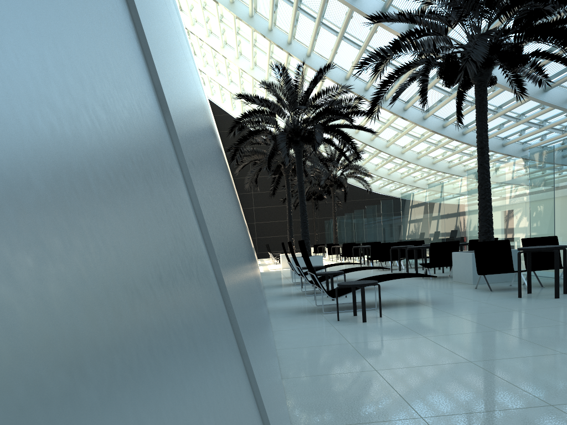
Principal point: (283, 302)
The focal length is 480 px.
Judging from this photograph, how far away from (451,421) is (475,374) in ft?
3.41

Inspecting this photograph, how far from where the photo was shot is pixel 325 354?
4766 mm

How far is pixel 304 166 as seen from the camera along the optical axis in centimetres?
2080

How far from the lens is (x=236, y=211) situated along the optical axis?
7171mm

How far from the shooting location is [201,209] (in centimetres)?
140

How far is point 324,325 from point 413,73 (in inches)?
300

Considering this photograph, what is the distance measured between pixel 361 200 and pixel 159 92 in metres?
40.2

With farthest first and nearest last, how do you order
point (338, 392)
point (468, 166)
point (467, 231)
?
point (468, 166) > point (467, 231) > point (338, 392)

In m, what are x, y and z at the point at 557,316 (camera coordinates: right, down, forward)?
(3.32, 0.17, 5.84)

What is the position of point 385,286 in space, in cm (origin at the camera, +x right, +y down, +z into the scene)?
(225, -34, 1070)

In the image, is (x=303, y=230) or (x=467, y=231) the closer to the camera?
(x=467, y=231)

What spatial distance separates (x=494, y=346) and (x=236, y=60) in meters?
26.0

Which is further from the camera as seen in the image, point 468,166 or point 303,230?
point 468,166

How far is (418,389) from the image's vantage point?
350cm

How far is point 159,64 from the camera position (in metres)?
1.50

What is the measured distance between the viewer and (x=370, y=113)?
10809 mm

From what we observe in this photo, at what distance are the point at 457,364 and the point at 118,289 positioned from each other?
13.1 feet

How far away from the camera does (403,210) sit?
18.1 m

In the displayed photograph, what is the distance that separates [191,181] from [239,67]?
28.1 meters

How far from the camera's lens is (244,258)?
4022 millimetres

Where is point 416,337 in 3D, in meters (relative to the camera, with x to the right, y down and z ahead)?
(1.44, 0.39, 5.24)

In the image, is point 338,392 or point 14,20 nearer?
point 14,20

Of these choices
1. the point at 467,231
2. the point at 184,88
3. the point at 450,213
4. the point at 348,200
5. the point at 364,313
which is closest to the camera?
the point at 184,88
